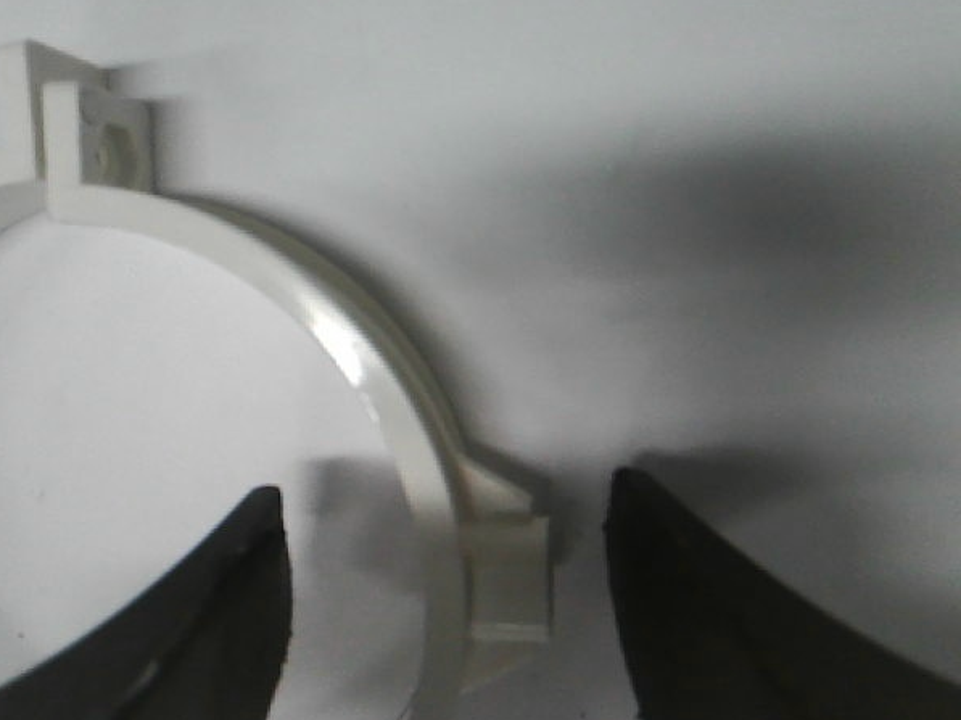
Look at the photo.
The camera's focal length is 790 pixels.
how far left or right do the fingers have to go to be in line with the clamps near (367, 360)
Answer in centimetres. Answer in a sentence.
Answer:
To be in line with the clamps near (367, 360), the fingertips should slide 1.4 cm left.
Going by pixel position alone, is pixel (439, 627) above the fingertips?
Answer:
No.
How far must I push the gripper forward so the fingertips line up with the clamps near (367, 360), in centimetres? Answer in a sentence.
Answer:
Only counting the approach direction, the clamps near (367, 360) is forward of the fingertip plane by 0.8 cm.
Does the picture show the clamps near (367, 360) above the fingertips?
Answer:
Yes.
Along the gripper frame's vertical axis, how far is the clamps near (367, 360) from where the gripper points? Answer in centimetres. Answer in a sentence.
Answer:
In the gripper's own frame, the vertical correction needed to align with the clamps near (367, 360) is 2.5 cm up.
